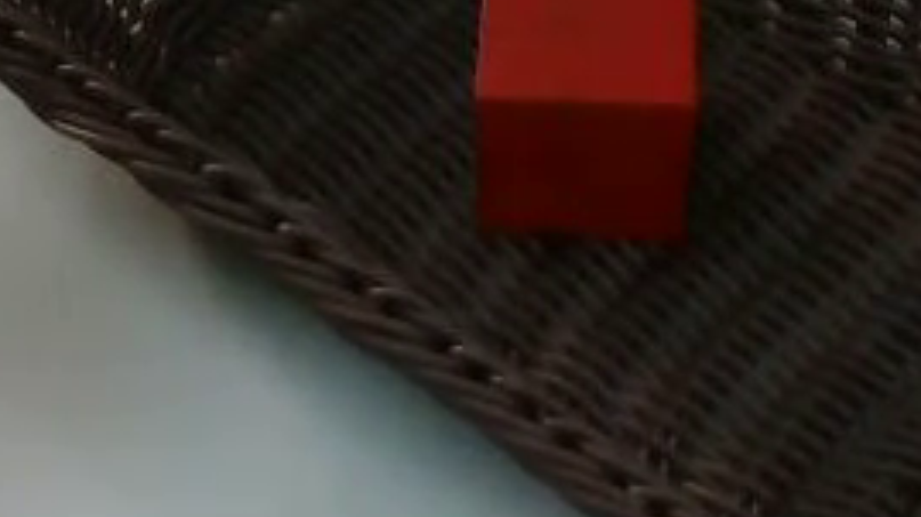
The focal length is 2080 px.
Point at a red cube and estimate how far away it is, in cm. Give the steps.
Location: (590, 70)
Opposite edges: (477, 90), (696, 90)
Size in pixels = 696 - 477 = 219 px
Real size ≈ 4.9 cm
Distance = focal length * real size / size in pixels = 2080 * 4.9 / 219 = 46.5 cm
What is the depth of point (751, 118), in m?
0.525
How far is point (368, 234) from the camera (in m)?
0.503
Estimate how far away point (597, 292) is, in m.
0.490
